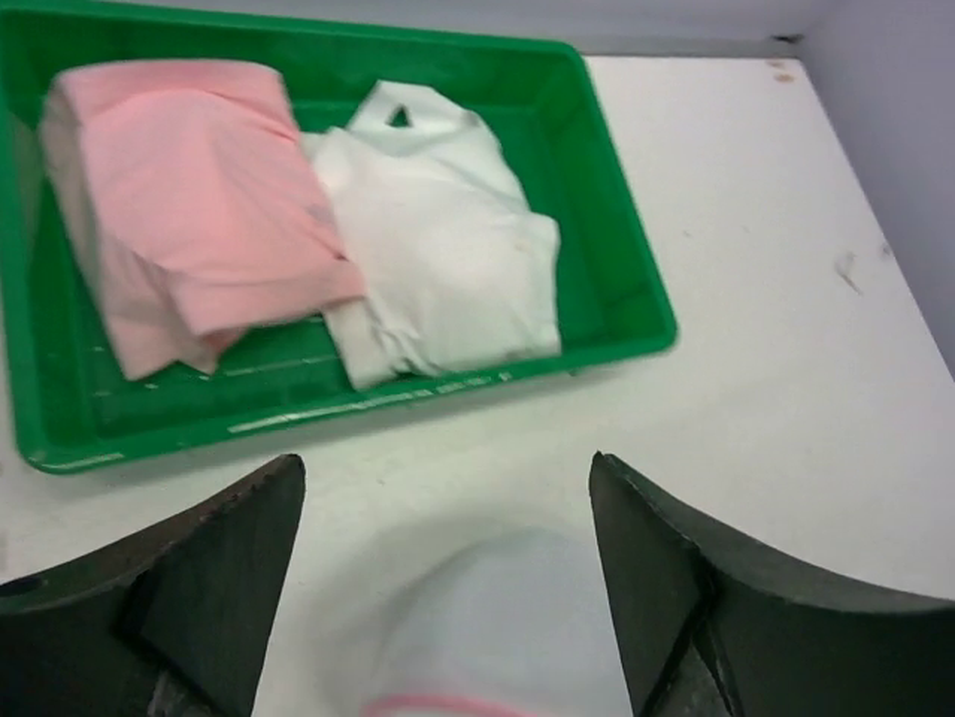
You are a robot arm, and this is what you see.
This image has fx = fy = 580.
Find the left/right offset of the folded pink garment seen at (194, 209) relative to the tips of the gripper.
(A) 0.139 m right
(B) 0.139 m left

(B)

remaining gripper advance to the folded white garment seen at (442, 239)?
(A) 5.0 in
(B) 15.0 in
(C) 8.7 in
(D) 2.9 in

(C)

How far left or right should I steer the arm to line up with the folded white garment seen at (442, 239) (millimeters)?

18 mm left

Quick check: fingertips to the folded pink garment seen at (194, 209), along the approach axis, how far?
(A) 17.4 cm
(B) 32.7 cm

(A)

